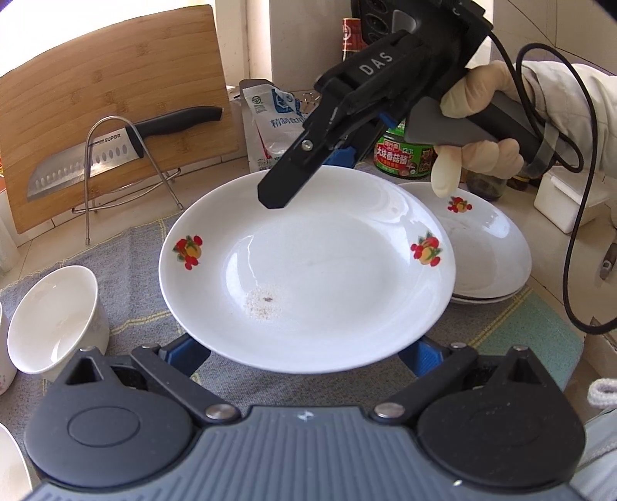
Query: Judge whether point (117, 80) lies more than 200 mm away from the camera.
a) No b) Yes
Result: b)
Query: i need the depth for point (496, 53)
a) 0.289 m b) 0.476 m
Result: a)
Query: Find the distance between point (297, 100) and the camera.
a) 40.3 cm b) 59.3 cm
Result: a)
